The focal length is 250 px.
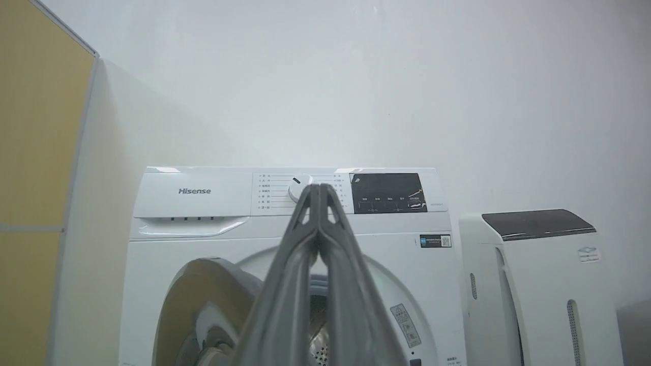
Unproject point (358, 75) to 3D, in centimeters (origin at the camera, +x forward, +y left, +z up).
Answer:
(100.0, -14.7, 41.0)

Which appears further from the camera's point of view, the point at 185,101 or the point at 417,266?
the point at 185,101

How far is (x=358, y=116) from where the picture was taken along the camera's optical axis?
97.5 centimetres

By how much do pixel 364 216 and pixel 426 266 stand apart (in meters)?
0.15

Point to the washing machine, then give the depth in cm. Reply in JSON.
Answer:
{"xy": [407, 264], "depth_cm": 46.1}

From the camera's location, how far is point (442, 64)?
1.04m

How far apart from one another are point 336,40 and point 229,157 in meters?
0.64

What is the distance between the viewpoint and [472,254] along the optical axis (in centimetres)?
79.2

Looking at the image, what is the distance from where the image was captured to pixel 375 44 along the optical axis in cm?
102.7

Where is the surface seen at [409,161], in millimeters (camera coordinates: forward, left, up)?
(960, -336, 62)

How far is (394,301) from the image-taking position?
1.510 feet

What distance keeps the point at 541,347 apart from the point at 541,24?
4.488ft

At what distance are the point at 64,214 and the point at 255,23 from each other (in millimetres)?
973

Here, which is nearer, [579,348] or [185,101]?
[579,348]

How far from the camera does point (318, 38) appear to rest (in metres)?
1.01

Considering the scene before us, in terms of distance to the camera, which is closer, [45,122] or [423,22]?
[45,122]

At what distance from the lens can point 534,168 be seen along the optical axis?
1.01m

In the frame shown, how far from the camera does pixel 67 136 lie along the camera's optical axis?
77.9 cm
